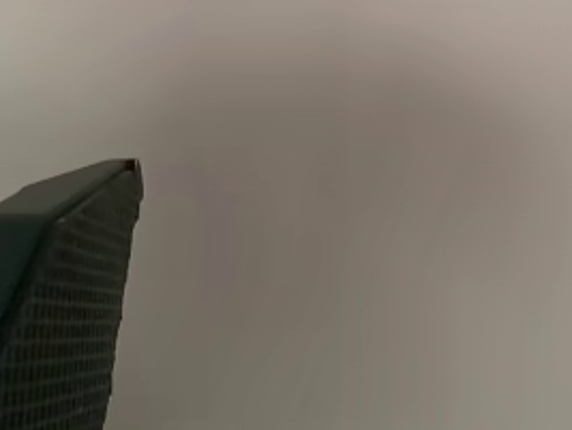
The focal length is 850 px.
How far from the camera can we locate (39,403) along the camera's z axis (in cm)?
7.2

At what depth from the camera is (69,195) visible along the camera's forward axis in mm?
85

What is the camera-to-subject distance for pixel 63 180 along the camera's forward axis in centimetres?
9.4

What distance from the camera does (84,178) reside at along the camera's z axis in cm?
9.5
